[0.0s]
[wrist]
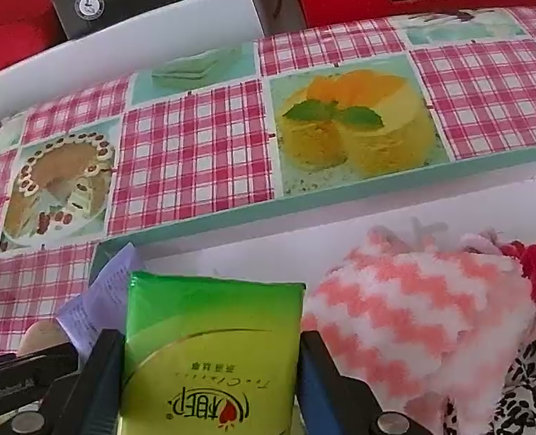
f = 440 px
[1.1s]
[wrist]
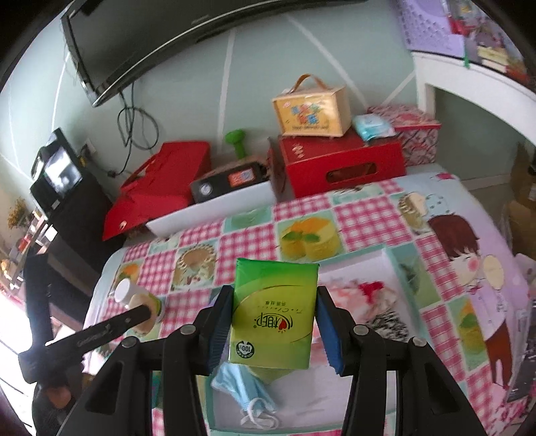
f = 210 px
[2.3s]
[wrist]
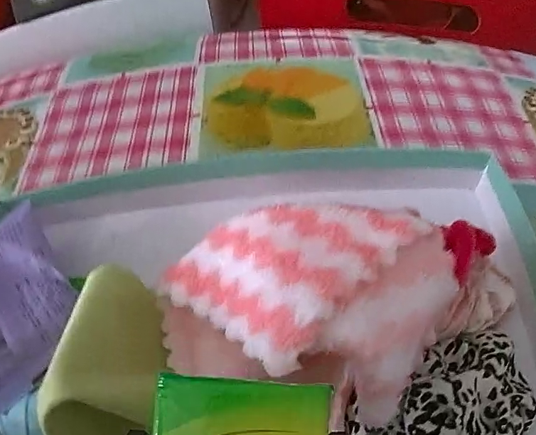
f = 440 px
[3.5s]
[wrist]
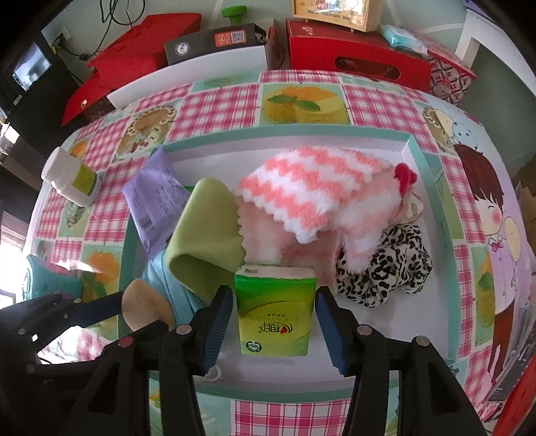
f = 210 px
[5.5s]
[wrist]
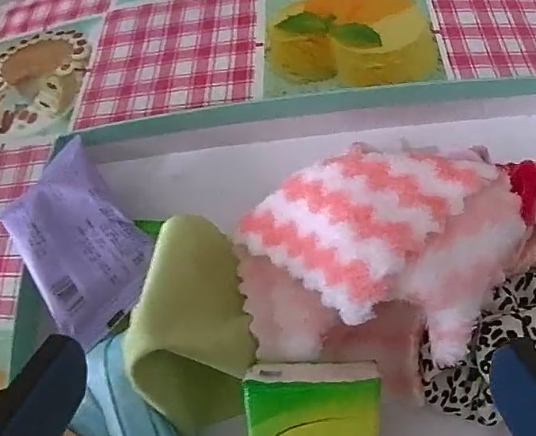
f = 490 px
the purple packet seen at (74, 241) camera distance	213 mm
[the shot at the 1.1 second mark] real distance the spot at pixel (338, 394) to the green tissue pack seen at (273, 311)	192 mm
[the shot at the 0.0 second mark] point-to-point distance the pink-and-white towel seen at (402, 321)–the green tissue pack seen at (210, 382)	75 mm
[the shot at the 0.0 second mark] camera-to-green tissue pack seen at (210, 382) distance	103 mm
